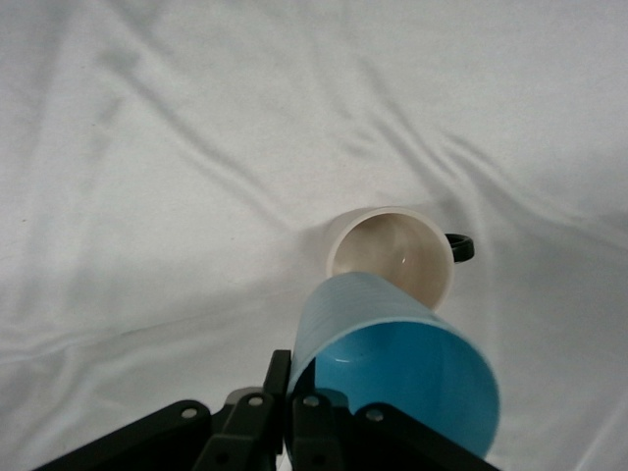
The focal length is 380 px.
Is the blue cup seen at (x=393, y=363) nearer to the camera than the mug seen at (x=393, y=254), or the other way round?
I'd say the blue cup.
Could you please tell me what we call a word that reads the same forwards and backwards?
A palindrome
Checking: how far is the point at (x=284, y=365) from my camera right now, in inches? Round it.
The camera is 6 inches from the point at (x=284, y=365).
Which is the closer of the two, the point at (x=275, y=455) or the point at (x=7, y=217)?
Looks like the point at (x=275, y=455).
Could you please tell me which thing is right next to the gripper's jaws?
The blue cup
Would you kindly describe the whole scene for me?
A black gripper reaches in from the bottom of the photo, with its jaws at the rim of a blue cup. Just beyond it is a white mug with a black handle. The background is a wrinkled white cloth.
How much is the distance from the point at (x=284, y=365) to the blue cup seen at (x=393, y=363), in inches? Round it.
Around 3 inches, point to point.
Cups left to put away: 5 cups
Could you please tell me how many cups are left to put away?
5 cups
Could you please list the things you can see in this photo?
I can see a blue cup, a white mug with a black handle, a black gripper and a white cloth.
